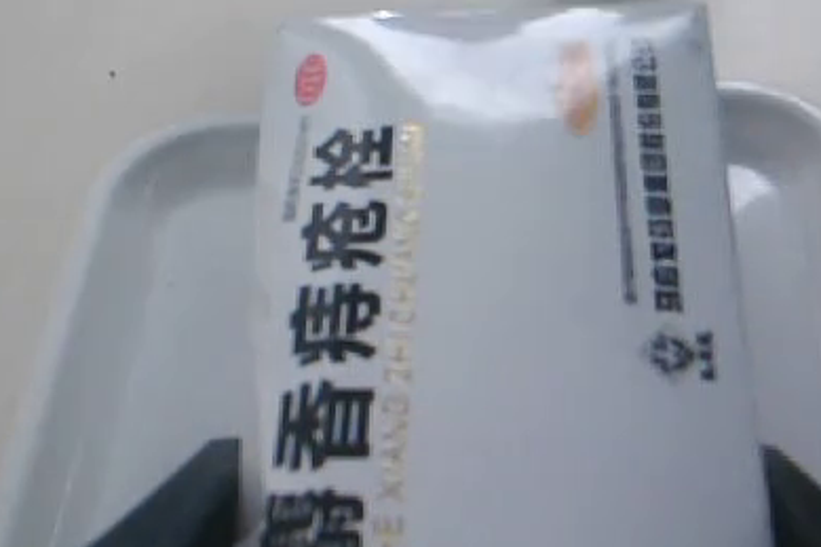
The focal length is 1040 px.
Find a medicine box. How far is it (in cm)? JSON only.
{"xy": [497, 434], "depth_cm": 9.8}
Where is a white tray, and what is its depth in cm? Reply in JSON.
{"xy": [117, 311], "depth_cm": 25.7}
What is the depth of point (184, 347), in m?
0.25
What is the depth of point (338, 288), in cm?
10.6
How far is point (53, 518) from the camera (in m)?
0.23
